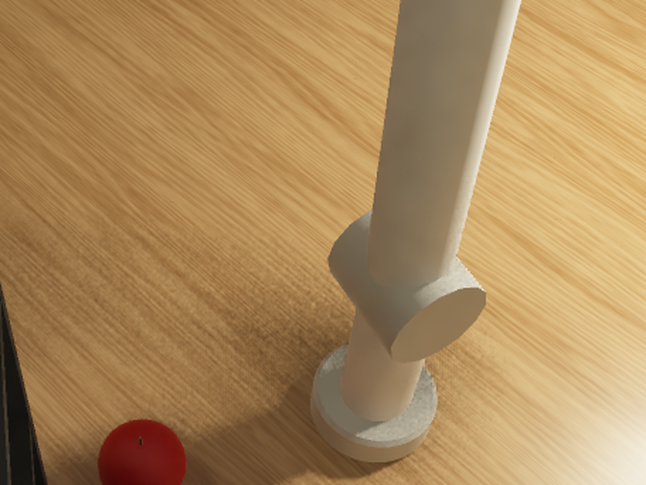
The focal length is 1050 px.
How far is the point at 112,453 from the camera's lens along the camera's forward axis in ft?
2.670

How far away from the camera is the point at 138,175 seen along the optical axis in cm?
108.1

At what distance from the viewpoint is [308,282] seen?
1.015 metres

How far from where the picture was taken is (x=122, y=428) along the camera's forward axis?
0.828 m

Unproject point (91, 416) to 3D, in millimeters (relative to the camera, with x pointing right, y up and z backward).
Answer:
(-201, -151, -899)

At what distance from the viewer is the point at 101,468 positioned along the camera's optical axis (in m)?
0.819

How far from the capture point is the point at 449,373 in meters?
0.967

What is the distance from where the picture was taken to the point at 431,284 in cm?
73.8

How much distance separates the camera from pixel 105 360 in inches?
36.84

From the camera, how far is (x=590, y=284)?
1.050 m
